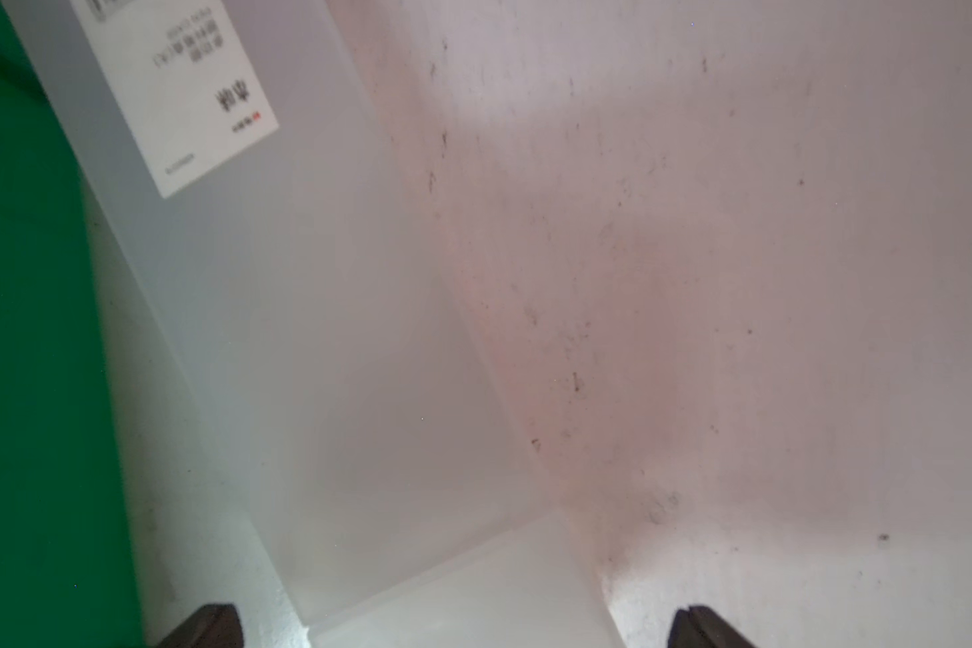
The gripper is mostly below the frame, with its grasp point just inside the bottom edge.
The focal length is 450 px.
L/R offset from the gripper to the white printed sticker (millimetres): 72 to the left
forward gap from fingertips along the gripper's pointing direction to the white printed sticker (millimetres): 65
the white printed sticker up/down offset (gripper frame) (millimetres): 103 up
